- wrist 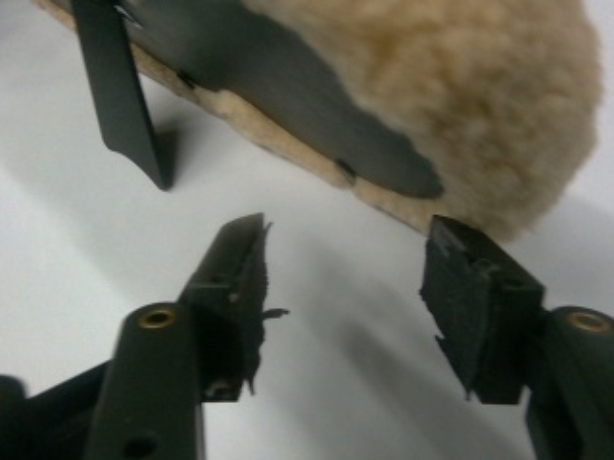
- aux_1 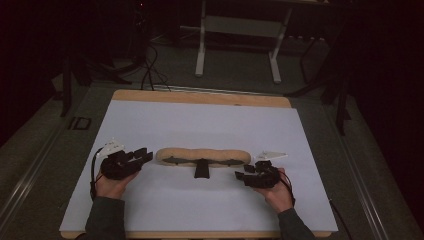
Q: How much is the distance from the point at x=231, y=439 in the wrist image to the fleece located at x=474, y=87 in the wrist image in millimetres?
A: 123
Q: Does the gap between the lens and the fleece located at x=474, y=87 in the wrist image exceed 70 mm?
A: No.
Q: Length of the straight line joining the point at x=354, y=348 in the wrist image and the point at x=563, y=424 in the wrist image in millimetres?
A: 77
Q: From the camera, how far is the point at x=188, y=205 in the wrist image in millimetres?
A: 176
